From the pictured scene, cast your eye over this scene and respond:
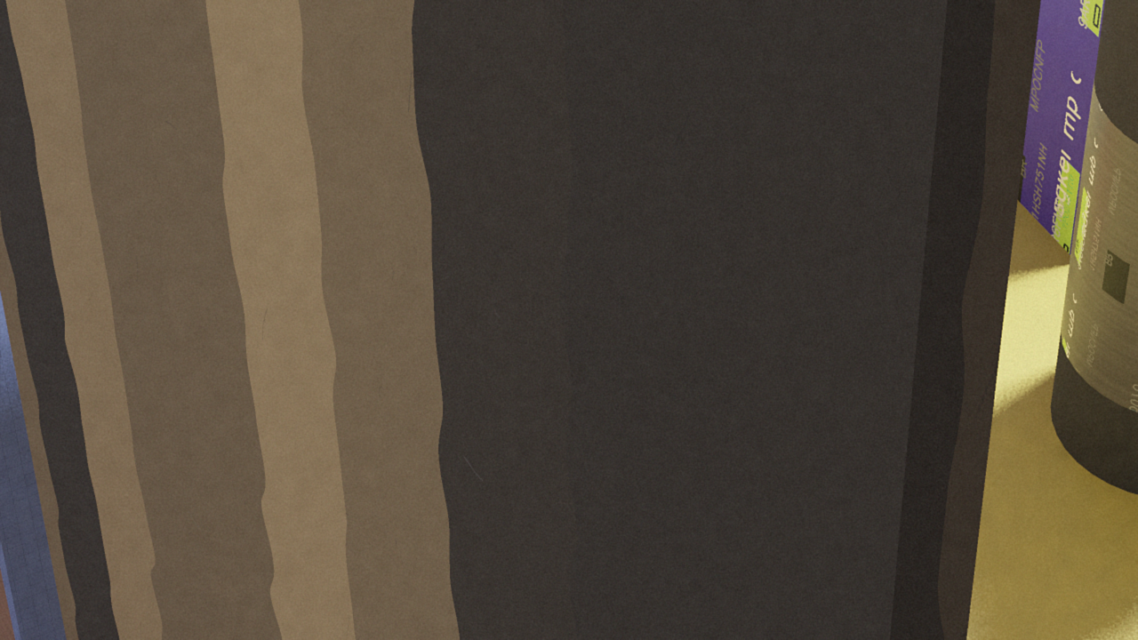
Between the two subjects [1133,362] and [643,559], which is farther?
[1133,362]

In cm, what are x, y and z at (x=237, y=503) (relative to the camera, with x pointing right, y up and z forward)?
(-12.8, -7.1, 115.3)

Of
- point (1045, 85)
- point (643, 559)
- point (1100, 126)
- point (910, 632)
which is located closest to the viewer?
point (910, 632)

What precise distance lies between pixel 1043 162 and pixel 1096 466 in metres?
0.146

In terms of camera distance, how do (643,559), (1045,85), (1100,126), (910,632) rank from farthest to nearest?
(1045,85), (1100,126), (643,559), (910,632)

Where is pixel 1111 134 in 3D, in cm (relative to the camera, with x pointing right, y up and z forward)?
(18.2, 6.2, 100.4)

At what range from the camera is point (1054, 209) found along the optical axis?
1185 mm

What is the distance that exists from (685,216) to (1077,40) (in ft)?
1.678

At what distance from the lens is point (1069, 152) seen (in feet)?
3.804

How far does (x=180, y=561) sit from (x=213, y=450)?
146 mm

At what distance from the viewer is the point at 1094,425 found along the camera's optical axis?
1.082 metres

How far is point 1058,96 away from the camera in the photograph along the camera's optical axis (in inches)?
45.42

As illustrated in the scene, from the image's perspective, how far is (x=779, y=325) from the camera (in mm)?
624

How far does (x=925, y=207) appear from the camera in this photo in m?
0.546

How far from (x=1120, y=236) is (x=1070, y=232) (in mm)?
158

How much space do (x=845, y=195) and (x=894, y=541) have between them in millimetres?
77

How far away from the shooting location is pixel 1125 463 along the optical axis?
1082 mm

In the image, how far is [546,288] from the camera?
0.749 metres

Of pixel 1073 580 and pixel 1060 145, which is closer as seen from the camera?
pixel 1073 580

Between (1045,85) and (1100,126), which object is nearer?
(1100,126)

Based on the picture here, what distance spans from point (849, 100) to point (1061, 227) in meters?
0.640

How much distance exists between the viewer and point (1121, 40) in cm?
97.9

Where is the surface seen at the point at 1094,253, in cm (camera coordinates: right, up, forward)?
(18.3, 2.3, 104.0)
